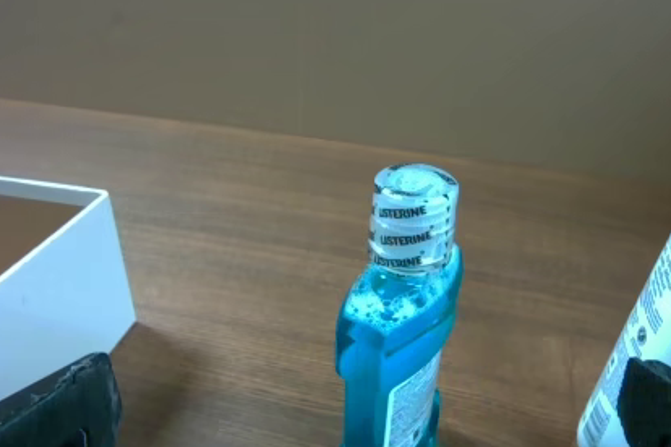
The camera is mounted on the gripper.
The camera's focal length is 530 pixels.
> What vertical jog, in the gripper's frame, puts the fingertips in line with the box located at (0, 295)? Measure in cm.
down 7.1 cm
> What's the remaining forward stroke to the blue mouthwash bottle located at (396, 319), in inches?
approximately 3.1 in
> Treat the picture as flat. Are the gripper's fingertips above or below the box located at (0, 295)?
below
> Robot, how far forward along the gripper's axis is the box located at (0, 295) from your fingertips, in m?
approximately 0.122 m
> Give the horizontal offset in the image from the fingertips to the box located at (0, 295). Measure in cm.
left 17.4 cm
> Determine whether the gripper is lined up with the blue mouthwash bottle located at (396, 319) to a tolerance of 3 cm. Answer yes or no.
no
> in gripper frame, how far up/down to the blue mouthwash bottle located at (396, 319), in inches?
down 1.9 in
